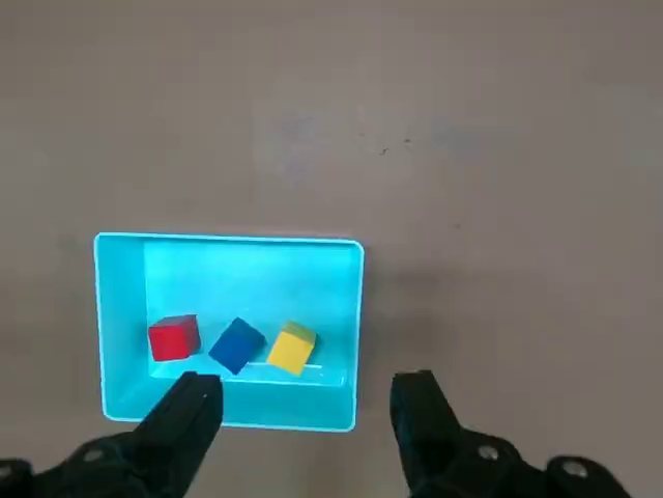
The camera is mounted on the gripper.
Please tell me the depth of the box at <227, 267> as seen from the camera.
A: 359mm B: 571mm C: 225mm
B
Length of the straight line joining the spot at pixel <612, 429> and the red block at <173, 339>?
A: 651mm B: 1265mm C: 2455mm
A
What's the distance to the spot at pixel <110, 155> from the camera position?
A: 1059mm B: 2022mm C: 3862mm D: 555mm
D
